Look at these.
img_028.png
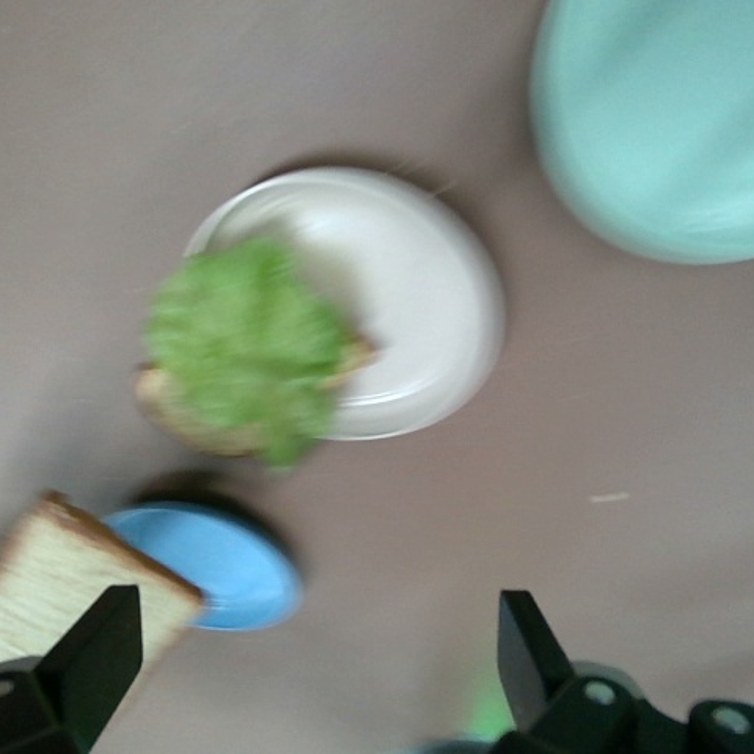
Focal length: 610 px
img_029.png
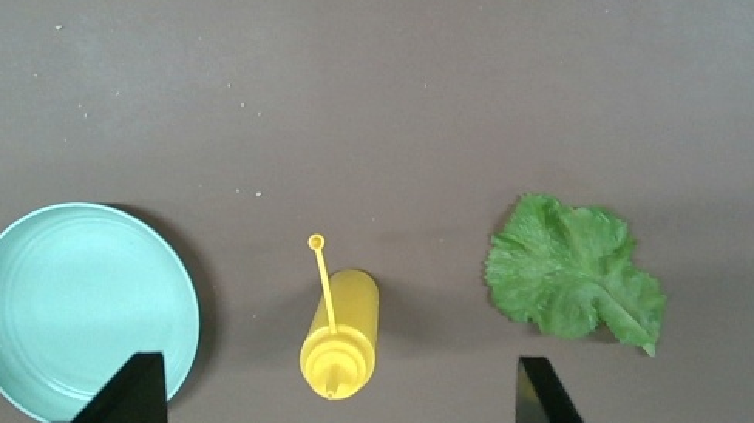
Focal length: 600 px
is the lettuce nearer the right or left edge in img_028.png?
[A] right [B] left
[B]
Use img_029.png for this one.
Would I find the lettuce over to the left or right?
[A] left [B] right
[B]
